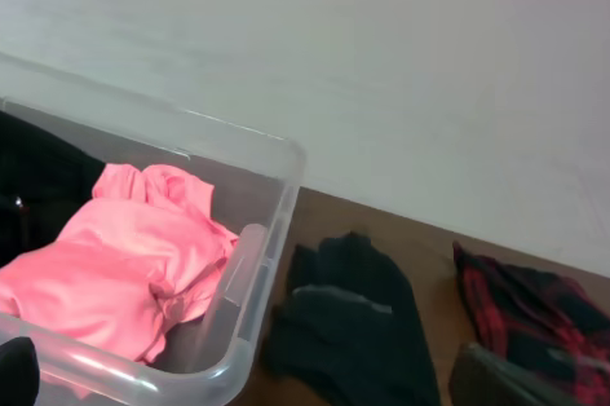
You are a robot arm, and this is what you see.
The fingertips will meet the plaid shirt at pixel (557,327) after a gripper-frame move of 11.5 inches right, 7.1 inches down and 9.5 inches forward.
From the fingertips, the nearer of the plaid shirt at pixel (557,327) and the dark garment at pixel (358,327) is the dark garment.
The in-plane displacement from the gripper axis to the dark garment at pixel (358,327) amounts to 3.5 inches right and 5.5 inches down.
